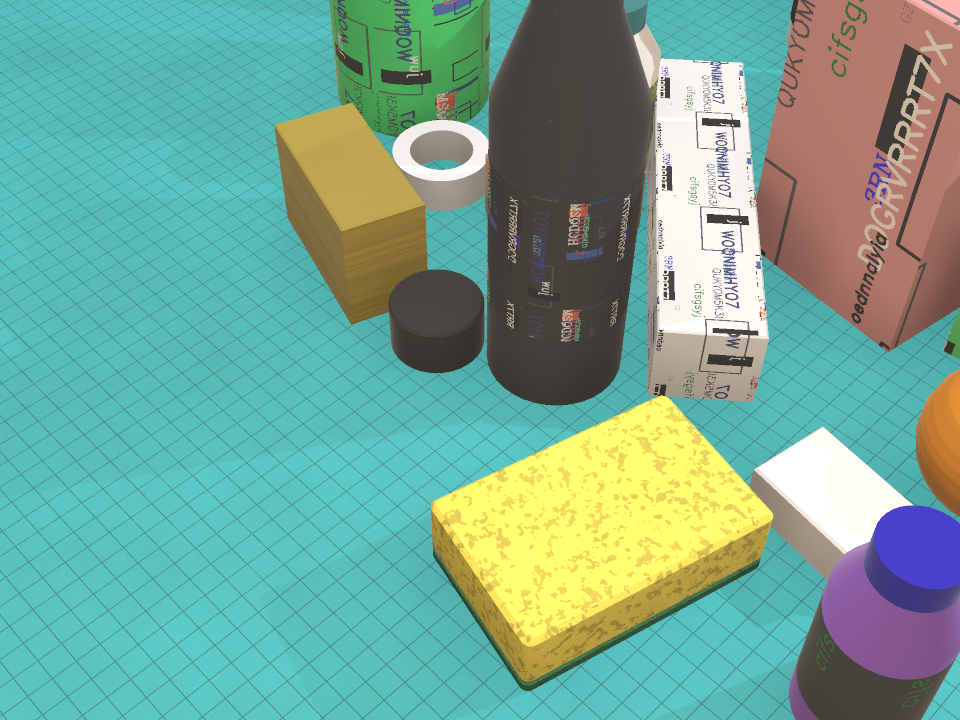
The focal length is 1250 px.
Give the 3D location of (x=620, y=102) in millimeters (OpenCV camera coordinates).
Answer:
(49, -90, 434)

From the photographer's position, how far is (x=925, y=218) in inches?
19.88

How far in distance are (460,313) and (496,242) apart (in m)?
0.058

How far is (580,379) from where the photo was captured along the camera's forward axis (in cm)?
52.8

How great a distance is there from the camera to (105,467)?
51.5cm

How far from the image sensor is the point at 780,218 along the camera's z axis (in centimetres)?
57.9

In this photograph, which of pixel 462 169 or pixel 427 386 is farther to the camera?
pixel 462 169

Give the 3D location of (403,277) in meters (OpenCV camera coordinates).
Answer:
(-0.035, -0.037, 0.564)

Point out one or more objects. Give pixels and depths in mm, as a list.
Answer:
- box (351, 208): 537 mm
- cylinder (436, 320): 537 mm

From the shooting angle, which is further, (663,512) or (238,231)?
(238,231)

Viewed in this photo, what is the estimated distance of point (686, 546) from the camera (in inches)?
17.65

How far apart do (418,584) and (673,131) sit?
260 millimetres

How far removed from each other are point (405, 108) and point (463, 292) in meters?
0.141

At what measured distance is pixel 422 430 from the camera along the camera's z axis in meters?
0.529

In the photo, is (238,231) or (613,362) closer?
(613,362)

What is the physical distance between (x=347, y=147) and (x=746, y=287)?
0.189 metres

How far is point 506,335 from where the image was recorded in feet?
1.706

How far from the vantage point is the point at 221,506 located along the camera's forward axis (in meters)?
0.502
